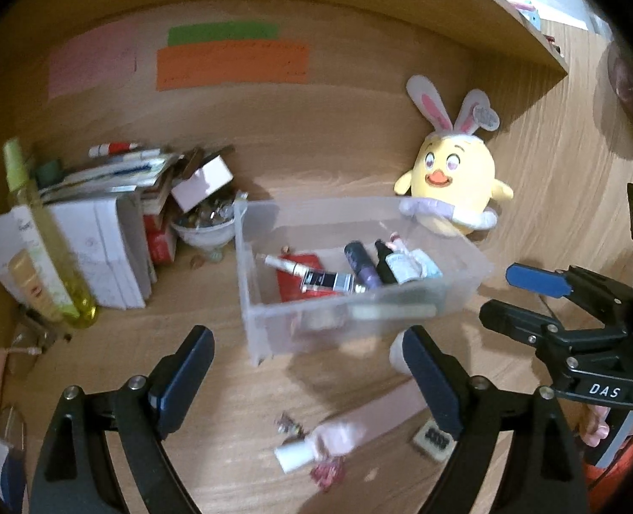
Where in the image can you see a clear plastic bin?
(262, 315)

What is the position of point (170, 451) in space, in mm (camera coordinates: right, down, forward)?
(-112, 152, 137)

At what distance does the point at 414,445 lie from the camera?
0.531 ft

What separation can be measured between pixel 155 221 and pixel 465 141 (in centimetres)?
44.6

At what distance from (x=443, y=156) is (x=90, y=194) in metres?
0.46

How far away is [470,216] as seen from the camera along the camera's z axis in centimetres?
32.9

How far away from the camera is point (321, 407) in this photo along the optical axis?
190mm

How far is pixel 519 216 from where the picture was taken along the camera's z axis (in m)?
0.34

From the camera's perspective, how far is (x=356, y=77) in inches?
12.82

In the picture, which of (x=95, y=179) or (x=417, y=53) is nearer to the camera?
(x=95, y=179)

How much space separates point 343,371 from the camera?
22.0 centimetres

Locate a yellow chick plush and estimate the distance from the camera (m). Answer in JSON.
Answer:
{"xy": [454, 187], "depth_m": 0.344}

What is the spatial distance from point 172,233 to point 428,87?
448 mm

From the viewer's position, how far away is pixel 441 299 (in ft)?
0.81

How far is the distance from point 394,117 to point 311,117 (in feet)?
0.48

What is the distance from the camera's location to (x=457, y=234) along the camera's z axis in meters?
0.29

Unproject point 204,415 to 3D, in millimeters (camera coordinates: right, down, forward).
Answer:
(-90, 129, 170)

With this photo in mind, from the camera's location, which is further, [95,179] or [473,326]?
[473,326]

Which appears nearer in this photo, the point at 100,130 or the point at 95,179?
the point at 95,179

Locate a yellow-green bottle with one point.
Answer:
[45,238]

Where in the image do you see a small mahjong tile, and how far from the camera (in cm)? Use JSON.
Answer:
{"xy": [433, 440], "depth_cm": 15.1}

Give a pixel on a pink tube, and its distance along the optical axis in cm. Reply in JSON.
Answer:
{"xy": [352, 430], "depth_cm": 16.4}
